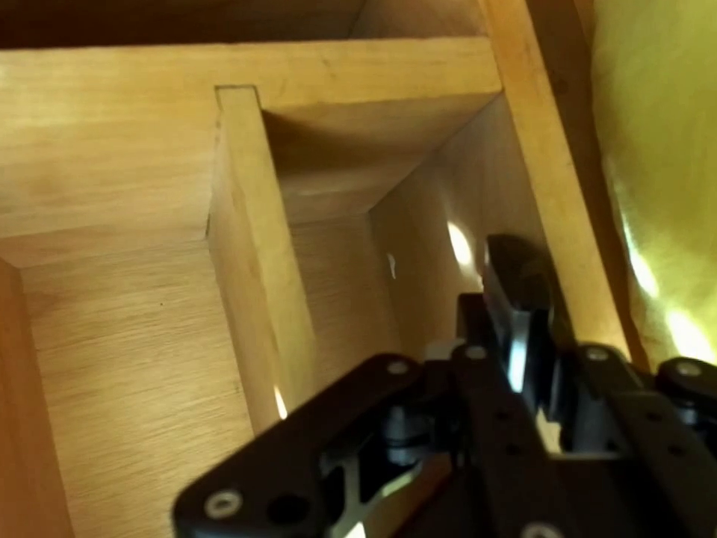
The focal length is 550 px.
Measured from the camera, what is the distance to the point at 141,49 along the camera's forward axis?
5.27 inches

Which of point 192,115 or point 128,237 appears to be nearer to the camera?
point 192,115

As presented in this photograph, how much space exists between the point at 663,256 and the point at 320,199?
14.1 cm

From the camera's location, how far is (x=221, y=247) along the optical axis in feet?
0.690

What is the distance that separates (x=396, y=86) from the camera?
153 millimetres

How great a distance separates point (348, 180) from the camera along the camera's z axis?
0.226m

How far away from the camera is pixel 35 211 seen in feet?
0.588

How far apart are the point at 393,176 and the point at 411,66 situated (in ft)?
0.266

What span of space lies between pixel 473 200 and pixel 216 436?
159 millimetres

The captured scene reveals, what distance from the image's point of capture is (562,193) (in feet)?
0.536

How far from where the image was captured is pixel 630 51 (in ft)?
0.676

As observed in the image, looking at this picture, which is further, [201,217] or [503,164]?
[201,217]

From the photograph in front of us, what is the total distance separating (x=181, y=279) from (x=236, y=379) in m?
0.053

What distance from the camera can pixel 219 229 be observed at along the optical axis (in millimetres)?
201

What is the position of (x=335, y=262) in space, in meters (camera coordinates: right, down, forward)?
(-0.011, -0.003, 0.287)

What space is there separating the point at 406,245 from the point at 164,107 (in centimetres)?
14.3

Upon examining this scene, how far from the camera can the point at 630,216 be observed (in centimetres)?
21.4

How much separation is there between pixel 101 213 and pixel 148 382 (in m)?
0.091

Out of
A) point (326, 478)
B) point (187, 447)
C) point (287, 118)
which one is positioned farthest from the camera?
point (187, 447)

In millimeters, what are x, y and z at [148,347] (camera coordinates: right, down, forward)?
(-94, 35, 255)

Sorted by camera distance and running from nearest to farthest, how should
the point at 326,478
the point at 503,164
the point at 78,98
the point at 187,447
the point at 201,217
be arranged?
the point at 326,478 → the point at 78,98 → the point at 503,164 → the point at 201,217 → the point at 187,447

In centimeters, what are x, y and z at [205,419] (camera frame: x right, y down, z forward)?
(-6.9, 6.9, 25.6)

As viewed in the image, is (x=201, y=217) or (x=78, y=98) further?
(x=201, y=217)
